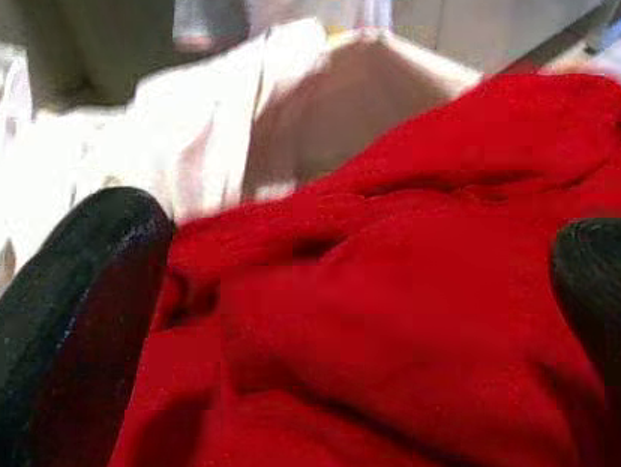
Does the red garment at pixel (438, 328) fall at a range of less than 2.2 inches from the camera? no
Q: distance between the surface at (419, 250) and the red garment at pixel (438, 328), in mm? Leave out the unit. 24
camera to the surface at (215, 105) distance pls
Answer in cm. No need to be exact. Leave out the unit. 28
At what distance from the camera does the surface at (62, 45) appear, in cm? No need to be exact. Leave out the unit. 84
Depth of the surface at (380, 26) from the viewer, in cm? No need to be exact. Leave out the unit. 45
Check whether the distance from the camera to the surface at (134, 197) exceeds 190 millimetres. no
